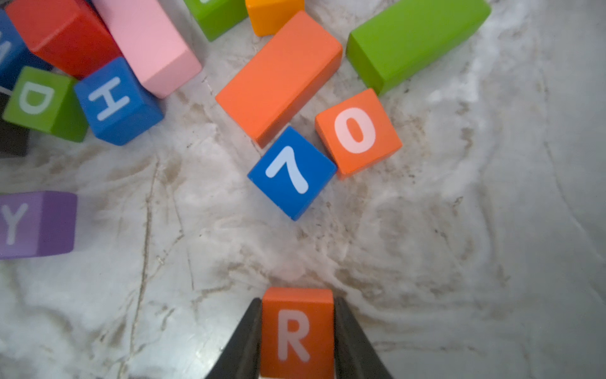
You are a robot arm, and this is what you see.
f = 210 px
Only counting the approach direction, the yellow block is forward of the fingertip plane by 69 millimetres.
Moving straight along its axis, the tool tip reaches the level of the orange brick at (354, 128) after 32 millimetres.
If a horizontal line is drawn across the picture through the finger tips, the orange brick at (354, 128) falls above it.
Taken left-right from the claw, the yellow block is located 15 millimetres to the left.
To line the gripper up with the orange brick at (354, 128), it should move 24 millimetres to the right and 68 millimetres up.
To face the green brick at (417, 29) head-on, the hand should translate 54 millimetres to the right and 105 millimetres up.
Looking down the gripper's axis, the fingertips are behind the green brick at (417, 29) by 56 millimetres.
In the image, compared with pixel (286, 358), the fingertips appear higher.
